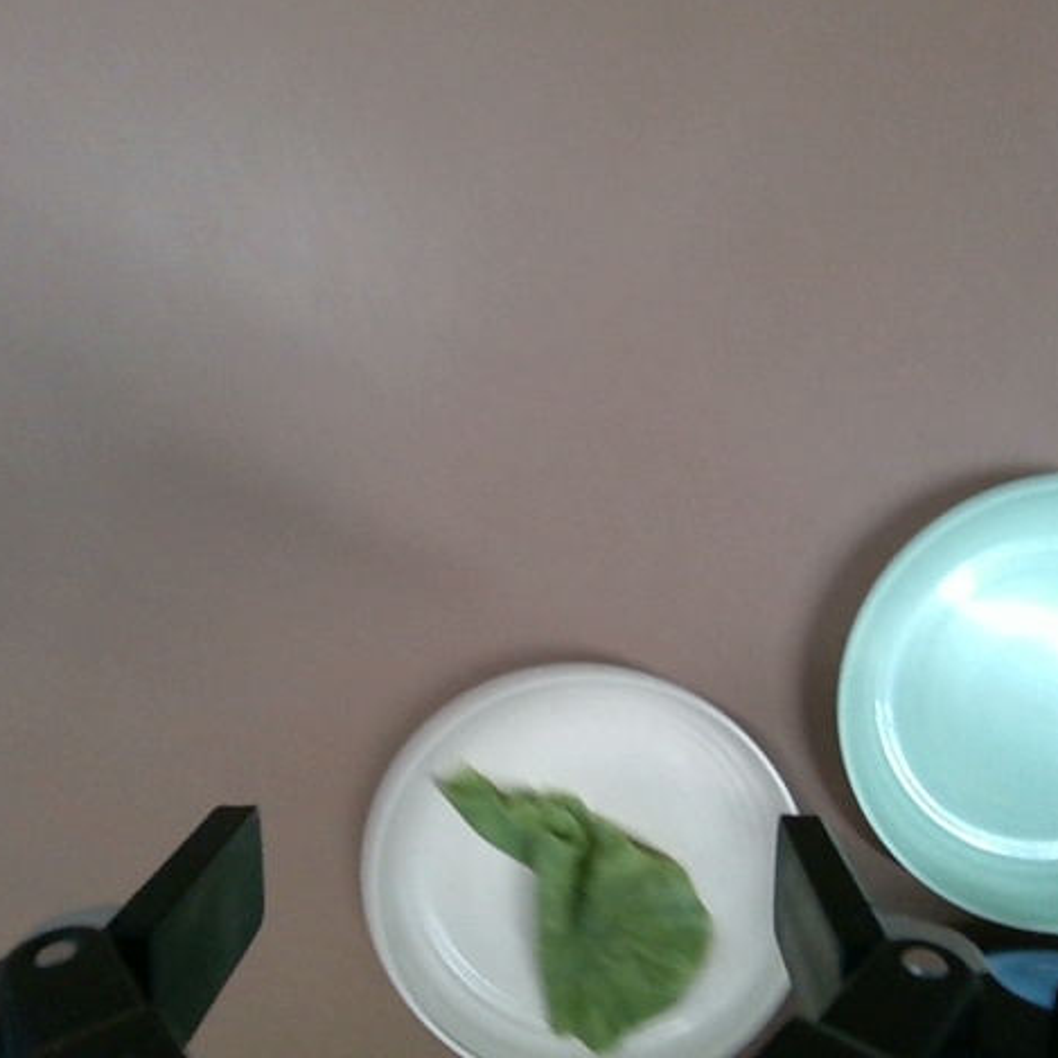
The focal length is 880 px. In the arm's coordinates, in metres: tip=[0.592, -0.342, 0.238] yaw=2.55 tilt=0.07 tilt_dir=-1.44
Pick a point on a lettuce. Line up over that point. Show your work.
Lettuce: pixel (601, 914)
Spot straight below the gripper: (577, 641)
Gap right in the picture ≈ 0.009 m
Gap up in the picture ≈ -0.119 m
Picture right, in the arm's axes = (cos(yaw), sin(yaw)) = (cos(2.55), sin(2.55)) = (-0.830, 0.558)
Picture up, in the arm's axes = (-sin(yaw), cos(yaw)) = (-0.558, -0.830)
Move = gap right · picture right + gap up · picture up = 0.009 · (-0.830, 0.558) + (-0.119) · (-0.558, -0.830) = (0.059, 0.104) m
Target = tip + move = (0.592, -0.342) + (0.059, 0.104) = (0.651, -0.238) m
Length of the move = √(0.059² + 0.104²) = 0.120 m
Already lined up (within 0.02 m)? 0.120 ≥ 0.02, so no
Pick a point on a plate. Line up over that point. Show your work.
Plate: pixel (454, 876)
Spot straight below the gripper: (577, 641)
Gap right in the picture ≈ -0.059 m
Gap up in the picture ≈ -0.108 m
Picture right, in the arm's axes = (cos(yaw), sin(yaw)) = (cos(2.55), sin(2.55)) = (-0.830, 0.558)
Picture up, in the arm's axes = (-sin(yaw), cos(yaw)) = (-0.558, -0.830)
Move = gap right · picture right + gap up · picture up = -0.059 · (-0.830, 0.558) + (-0.108) · (-0.558, -0.830) = (0.109, 0.057) m
Target = tip + move = (0.592, -0.342) + (0.109, 0.057) = (0.701, -0.285) m
Length of the move = √(0.109² + 0.057²) = 0.123 m
Already lined up (within 0.02 m)? 0.123 ≥ 0.02, so no
